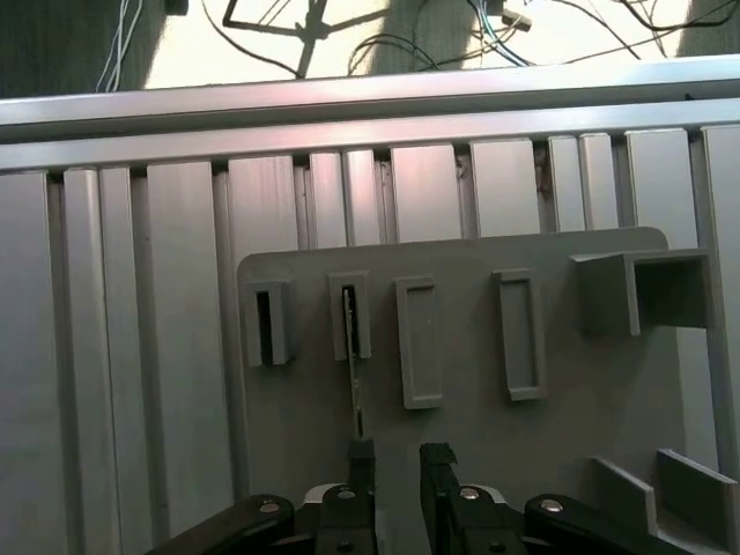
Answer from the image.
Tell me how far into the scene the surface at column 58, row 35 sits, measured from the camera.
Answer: 106.2cm.
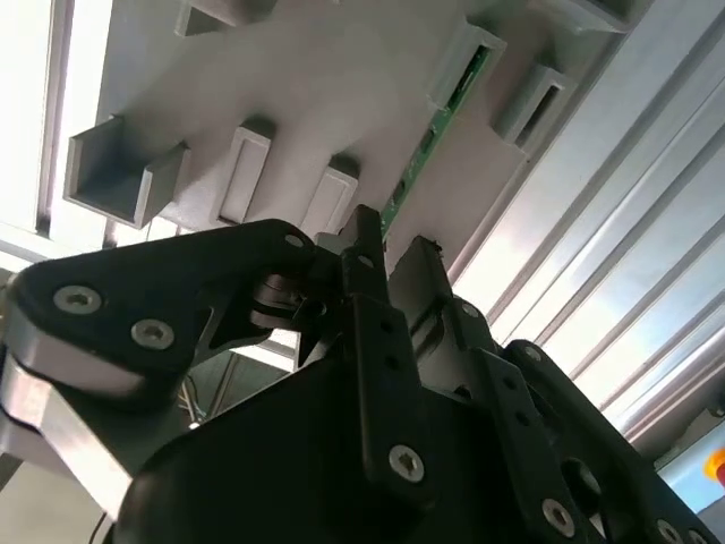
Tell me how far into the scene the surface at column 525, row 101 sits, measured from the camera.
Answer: 19.8cm.
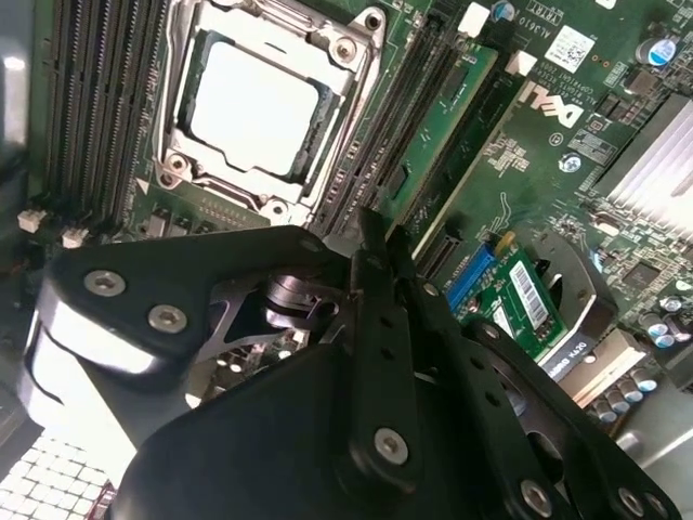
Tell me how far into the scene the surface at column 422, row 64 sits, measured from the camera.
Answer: 15.6cm.
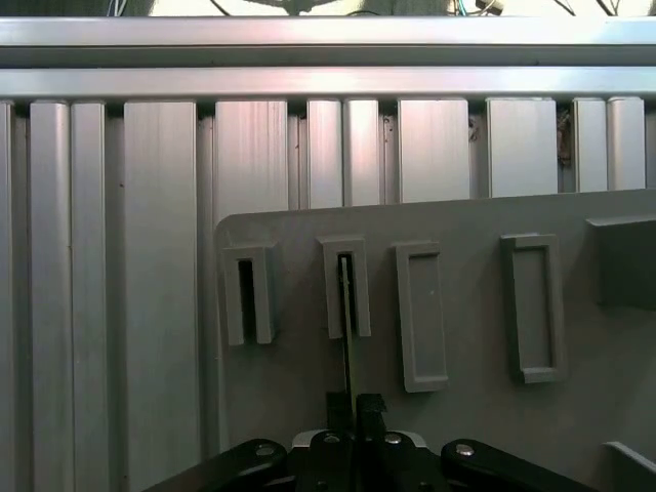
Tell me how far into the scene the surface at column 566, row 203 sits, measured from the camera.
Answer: 17.2cm.
